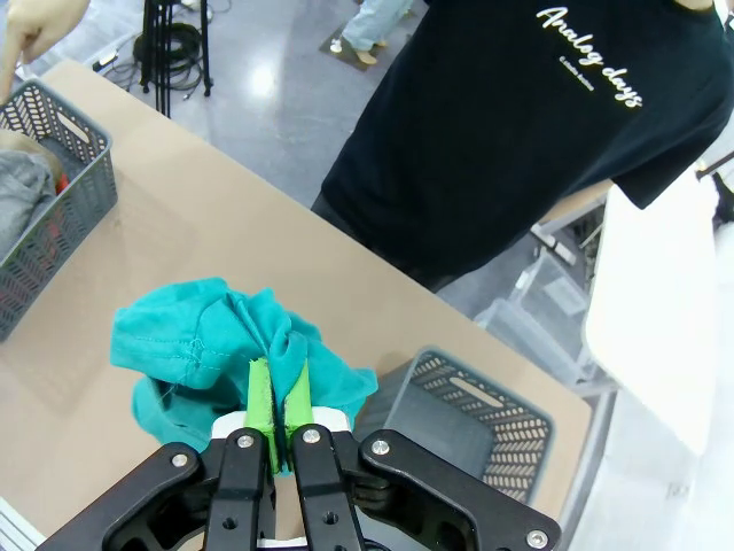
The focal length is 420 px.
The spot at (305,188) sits 1.613 m from the camera.
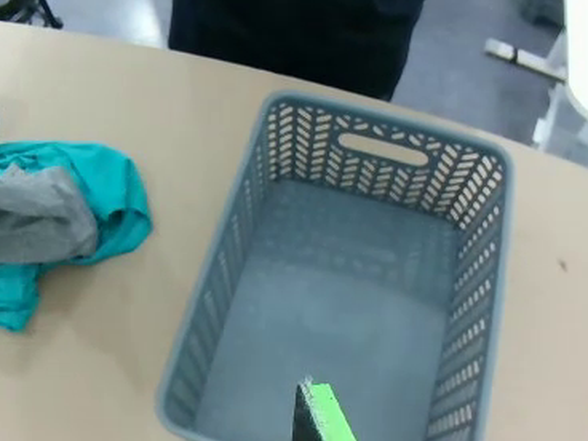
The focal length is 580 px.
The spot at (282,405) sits 0.477 m from the camera.
